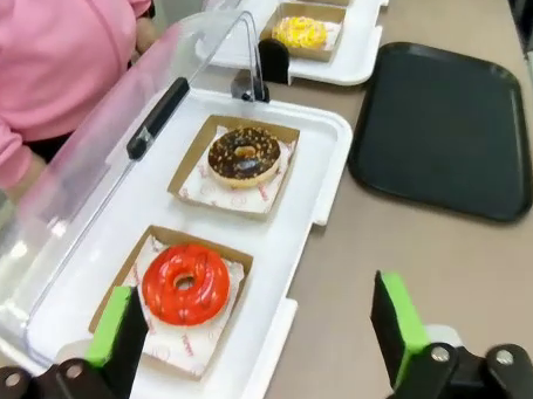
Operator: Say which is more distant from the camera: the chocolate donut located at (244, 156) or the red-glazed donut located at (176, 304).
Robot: the chocolate donut
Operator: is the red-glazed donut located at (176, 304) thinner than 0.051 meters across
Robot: no
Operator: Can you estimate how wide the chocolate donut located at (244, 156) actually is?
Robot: 0.091 meters
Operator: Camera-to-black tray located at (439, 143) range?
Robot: 0.549 meters
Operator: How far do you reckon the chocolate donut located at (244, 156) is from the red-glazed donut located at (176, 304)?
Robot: 0.212 meters
